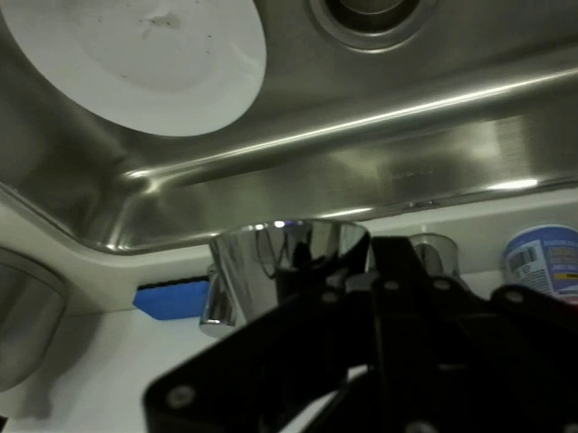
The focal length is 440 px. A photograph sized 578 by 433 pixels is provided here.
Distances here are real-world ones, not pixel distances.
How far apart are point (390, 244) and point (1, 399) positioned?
2.089 ft

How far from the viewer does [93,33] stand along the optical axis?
41.8 cm

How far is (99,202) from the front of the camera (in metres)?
0.518

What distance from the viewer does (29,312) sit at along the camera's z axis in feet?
1.634

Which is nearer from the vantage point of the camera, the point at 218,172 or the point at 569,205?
the point at 569,205

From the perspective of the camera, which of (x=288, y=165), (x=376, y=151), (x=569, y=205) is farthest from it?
(x=288, y=165)

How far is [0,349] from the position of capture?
472mm

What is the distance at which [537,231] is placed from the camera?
1.201ft

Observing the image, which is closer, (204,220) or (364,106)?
(364,106)

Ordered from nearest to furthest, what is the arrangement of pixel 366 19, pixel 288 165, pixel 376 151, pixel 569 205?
pixel 569 205 < pixel 366 19 < pixel 376 151 < pixel 288 165

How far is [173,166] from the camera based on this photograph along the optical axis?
53.5cm

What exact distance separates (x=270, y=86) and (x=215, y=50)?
64mm

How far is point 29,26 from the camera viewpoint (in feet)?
1.350

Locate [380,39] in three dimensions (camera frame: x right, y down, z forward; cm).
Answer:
(8.4, -16.2, 40.2)

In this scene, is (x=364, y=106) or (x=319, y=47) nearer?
(x=319, y=47)

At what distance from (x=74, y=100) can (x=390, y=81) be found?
323mm

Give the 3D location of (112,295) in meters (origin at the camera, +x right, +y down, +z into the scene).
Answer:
(-0.218, 0.098, 0.557)

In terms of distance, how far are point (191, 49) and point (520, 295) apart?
384mm

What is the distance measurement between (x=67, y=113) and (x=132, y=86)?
0.084 m

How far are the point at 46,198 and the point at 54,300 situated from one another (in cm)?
13.2

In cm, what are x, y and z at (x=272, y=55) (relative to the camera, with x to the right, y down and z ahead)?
(-1.5, -15.4, 42.3)

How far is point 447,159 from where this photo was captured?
402 mm

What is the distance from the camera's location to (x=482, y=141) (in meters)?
0.397
